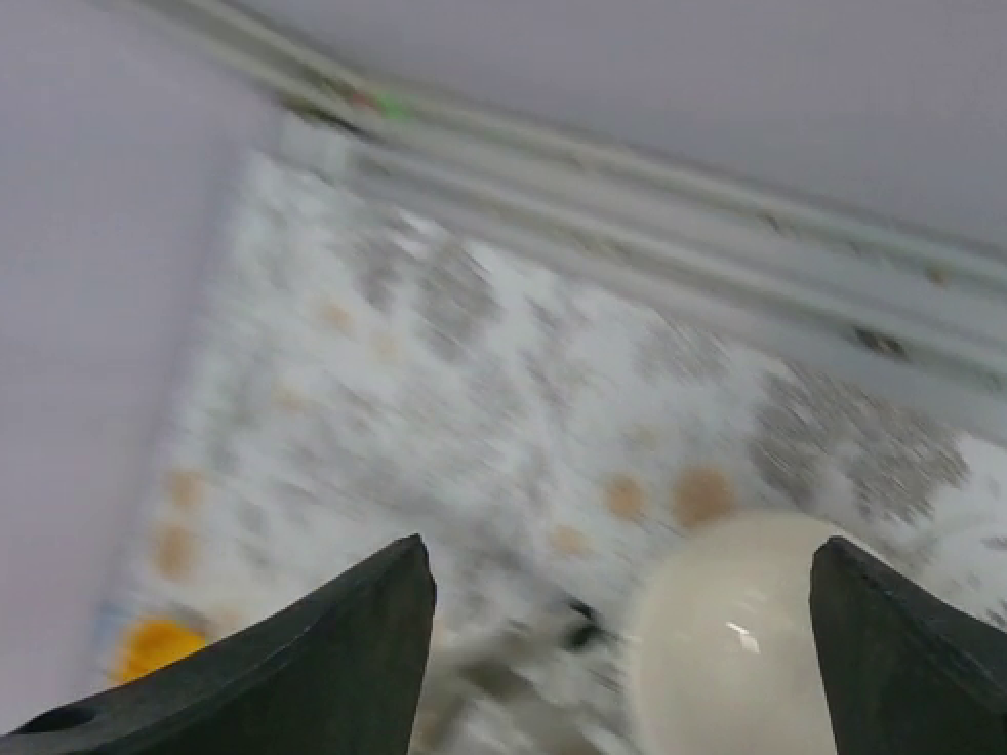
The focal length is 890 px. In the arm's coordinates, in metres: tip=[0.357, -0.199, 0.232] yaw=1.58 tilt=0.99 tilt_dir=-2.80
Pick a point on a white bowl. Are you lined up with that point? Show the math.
White bowl: pixel (727, 700)
Going straight down, the gripper lands at: (884, 512)
Gap right in the image ≈ -0.048 m
Gap up in the image ≈ -0.068 m
Image right, in the arm's axes = (cos(yaw), sin(yaw)) = (cos(1.58), sin(1.58)) = (-0.009, 1.000)
Image up, in the arm's axes = (-sin(yaw), cos(yaw)) = (-1.000, -0.009)
Move = gap right × image right + gap up × image up = -0.048 × (-0.009, 1.000) + (-0.068) × (-1.000, -0.009) = (0.068, -0.047) m
New position = tip + move = (0.357, -0.199) + (0.068, -0.047) = (0.425, -0.246) m
Distance to move = √(0.068² + (-0.047)²) = 0.083 m
Lined up (within 0.02 m)? 0.083 ≥ 0.02, so no
